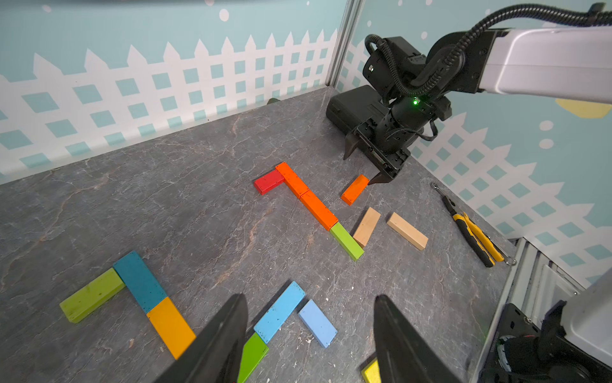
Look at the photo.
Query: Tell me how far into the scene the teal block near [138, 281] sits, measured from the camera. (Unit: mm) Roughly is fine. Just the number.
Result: 307
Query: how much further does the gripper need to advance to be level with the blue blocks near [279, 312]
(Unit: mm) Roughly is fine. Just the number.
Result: 147
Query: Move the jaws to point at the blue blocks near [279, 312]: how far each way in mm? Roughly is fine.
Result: left by 44, then down by 221
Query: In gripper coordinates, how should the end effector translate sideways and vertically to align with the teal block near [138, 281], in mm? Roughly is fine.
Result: left by 244, then down by 166
